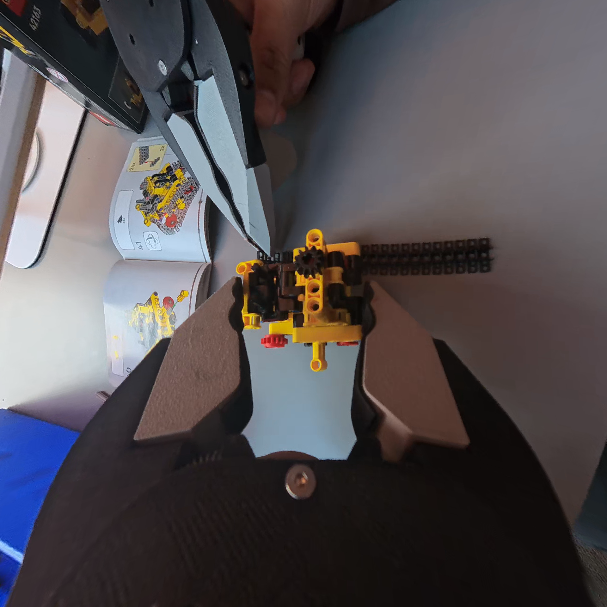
Query: Report the depth value at the black set box at (65, 49). Use a full sentence.
Result: The image puts the black set box at (65, 49) at a depth of 17.7 centimeters.
Query: Let me know the depth of the point at (303, 261). Use a full sentence.
Result: The camera is separated from the point at (303, 261) by 12.5 centimeters.
Query: At what distance from the camera does the point at (417, 152) appear? Use a full sentence.
Result: The image puts the point at (417, 152) at a depth of 17.2 centimeters.
Query: camera-to-point at (275, 387) minus camera-to-point at (202, 353)? Use a full sentence.
Result: The depth of the point at (275, 387) exceeds that of the point at (202, 353) by 11.1 centimeters.
Query: Does the camera see the point at (148, 359) at a greater distance than the point at (553, 135)?
Result: no
Query: Distance, the point at (417, 152) to the black set box at (65, 49)? Use a full sentence.
Result: The distance of the point at (417, 152) from the black set box at (65, 49) is about 25.4 centimeters.
